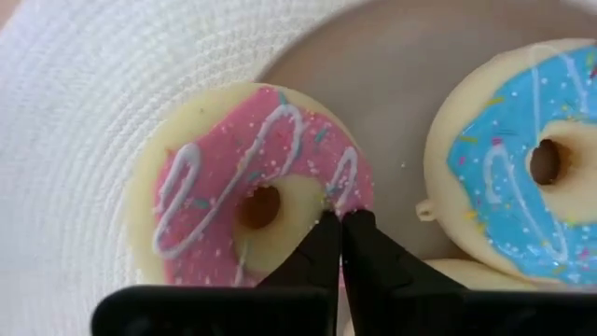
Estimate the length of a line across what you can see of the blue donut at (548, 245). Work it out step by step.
True span ≈ 6.6 cm
Edges: (521, 72), (521, 273)
Apparent span = 273 − 72 = 201 px
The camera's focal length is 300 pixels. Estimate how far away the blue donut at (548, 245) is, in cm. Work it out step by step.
Distance = focal length × true span / apparent span = 300 × 6.6 / 201 = 9.9 cm
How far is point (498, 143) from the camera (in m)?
0.10
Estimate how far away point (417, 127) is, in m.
0.13
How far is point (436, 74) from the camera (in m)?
0.13
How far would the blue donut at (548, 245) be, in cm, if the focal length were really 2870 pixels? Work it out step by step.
Distance = focal length × true span / apparent span = 2870 × 6.6 / 201 = 94.2 cm
